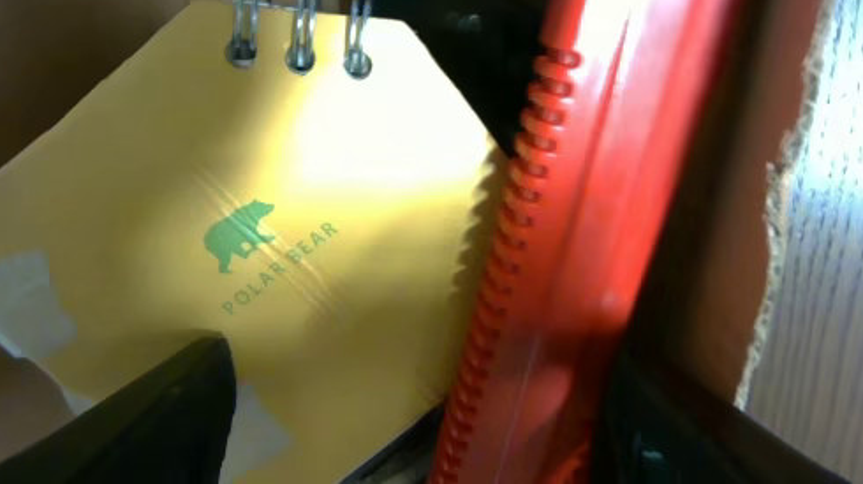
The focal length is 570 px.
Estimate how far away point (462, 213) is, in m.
0.092
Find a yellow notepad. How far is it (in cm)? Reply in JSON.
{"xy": [249, 203], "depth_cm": 9.0}
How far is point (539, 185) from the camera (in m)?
0.079
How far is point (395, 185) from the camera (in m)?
0.090
